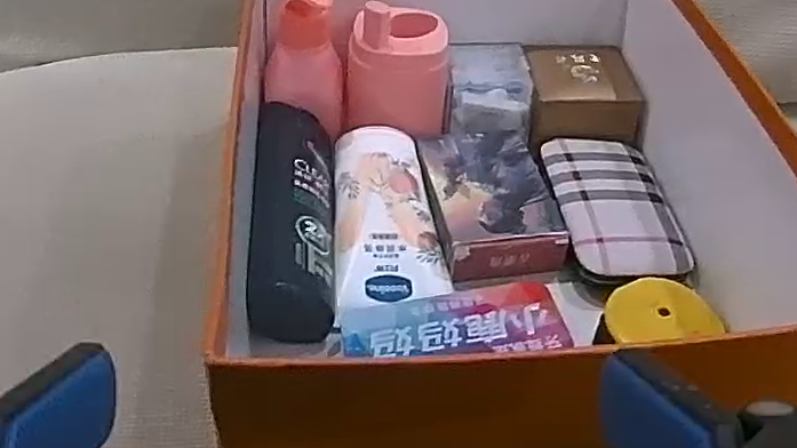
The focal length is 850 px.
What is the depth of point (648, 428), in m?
0.103
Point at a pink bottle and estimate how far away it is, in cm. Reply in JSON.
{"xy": [304, 58], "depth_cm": 42.0}
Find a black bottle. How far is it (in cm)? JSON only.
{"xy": [289, 240], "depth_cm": 35.4}
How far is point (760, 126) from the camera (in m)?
0.316
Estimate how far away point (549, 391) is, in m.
0.215
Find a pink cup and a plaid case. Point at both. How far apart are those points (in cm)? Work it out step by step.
Pink cup: pixel (395, 64), depth ≈ 41.1 cm
Plaid case: pixel (616, 205), depth ≈ 39.7 cm
Offset across the image ≈ 12.8 cm
Depth offset = 41.1 - 39.7 = 1.4 cm
Total distance = √(offset across the image² + depth offset²) = √(12.8² + 1.4²) = 12.9 cm
